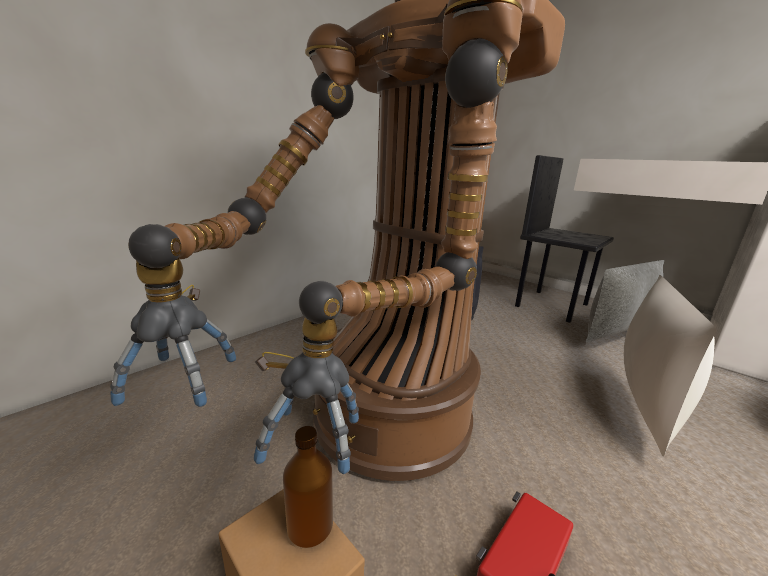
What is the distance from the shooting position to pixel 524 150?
2837mm

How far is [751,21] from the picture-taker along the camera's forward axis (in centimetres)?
188.9

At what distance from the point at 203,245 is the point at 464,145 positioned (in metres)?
0.626

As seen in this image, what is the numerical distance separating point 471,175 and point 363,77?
0.643 m

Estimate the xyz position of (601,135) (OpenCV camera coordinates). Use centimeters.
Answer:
(157.0, -110.1, 246.2)

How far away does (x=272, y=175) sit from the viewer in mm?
1003

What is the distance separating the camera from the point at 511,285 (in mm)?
2878

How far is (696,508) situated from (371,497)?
96.4 centimetres

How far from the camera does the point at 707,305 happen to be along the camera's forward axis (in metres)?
2.280

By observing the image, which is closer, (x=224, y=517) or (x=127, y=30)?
(x=224, y=517)

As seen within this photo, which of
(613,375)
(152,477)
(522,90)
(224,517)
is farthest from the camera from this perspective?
(522,90)

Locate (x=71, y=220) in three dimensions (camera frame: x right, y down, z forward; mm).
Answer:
(-1137, -246, 1241)

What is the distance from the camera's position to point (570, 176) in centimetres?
265.3

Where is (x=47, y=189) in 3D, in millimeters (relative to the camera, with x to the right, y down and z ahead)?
(-1160, -339, 1175)

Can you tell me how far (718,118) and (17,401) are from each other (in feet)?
12.307

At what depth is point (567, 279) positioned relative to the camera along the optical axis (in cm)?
283.3

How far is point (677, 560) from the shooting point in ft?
2.862

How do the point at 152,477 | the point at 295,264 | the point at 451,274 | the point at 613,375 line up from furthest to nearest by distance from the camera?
the point at 295,264 → the point at 613,375 → the point at 152,477 → the point at 451,274

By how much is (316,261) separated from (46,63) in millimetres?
1338

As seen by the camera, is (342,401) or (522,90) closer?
(342,401)

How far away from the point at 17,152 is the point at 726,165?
2448 mm

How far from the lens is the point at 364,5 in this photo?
1894mm

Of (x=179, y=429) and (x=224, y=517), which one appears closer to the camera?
(x=224, y=517)
